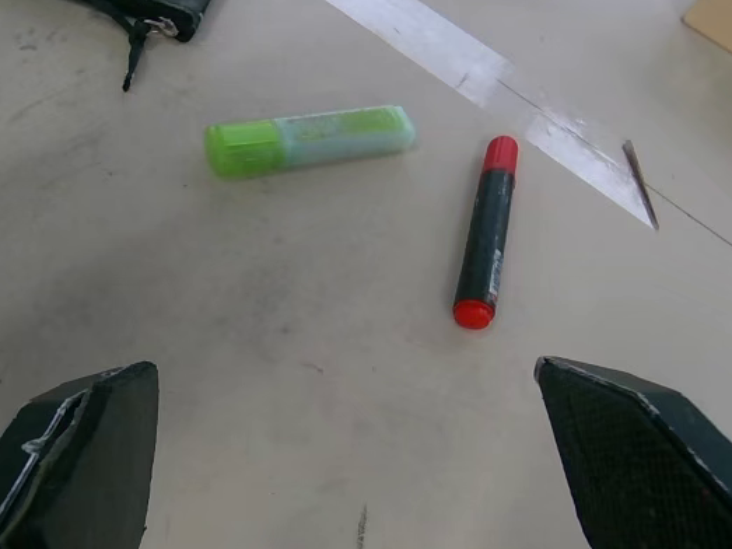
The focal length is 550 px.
Input: Any idea how wide the highlighter at <308, 139> is in cm? Reply in plain English.
Output: It measures about 2.2 centimetres.
